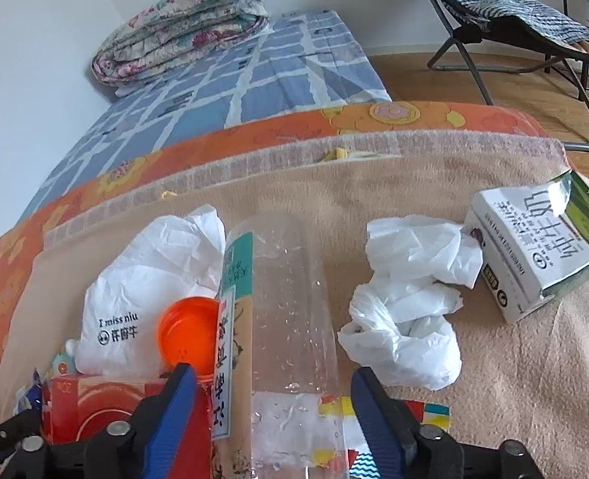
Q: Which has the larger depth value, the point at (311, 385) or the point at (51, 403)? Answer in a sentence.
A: Comparing the point at (51, 403) and the point at (311, 385), the more distant object is the point at (51, 403).
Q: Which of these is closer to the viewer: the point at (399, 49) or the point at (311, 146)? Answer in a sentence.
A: Looking at the point at (399, 49) and the point at (311, 146), the camera sits closer to the point at (311, 146).
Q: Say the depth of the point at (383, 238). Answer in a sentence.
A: In this image, the depth of the point at (383, 238) is roughly 6.0 inches.
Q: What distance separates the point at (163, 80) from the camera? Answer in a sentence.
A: The z-distance from the camera to the point at (163, 80) is 38.3 inches.
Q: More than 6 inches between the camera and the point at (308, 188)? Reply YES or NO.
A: YES
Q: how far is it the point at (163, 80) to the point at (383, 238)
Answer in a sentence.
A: Going straight from the point at (163, 80) to the point at (383, 238) covers 45.0 inches.
